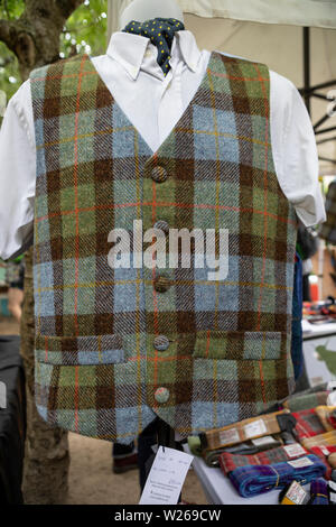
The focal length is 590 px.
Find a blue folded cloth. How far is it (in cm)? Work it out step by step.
Position in the image: (276, 475)
Edges: (233, 483), (325, 465)
Apparent span = sqrt((325 - 233)**2 + (483 - 465)**2) = 94 px
Actual span ~ 17.2 cm
Distance = focal length * actual span / apparent span = 590 * 17.2 / 94 = 108.0 cm
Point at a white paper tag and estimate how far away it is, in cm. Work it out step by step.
Position in the image: (166, 477)
Edges: (151, 504), (179, 451)
Apparent span = sqrt((179 - 151)**2 + (504 - 451)**2) = 60 px
Actual span ~ 9.0 cm
Distance = focal length * actual span / apparent span = 590 * 9.0 / 60 = 88.5 cm
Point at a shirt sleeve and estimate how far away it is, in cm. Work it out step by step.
Position in the image: (295, 151)
Edges: (278, 74), (311, 224)
Apparent span = sqrt((311 - 278)**2 + (224 - 74)**2) = 154 px
Actual span ~ 24.9 cm
Distance = focal length * actual span / apparent span = 590 * 24.9 / 154 = 95.4 cm
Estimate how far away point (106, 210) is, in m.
0.895
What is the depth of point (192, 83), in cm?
94.4
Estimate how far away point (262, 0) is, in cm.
107.3
